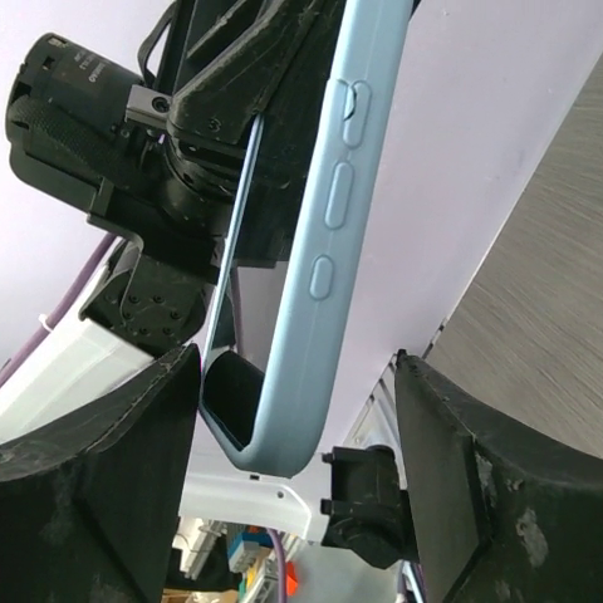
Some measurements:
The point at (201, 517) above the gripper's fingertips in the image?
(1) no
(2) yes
1
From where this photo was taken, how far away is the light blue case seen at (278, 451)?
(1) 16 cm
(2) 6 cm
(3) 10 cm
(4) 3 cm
3
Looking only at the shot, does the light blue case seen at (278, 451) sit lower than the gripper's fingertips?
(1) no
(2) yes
2
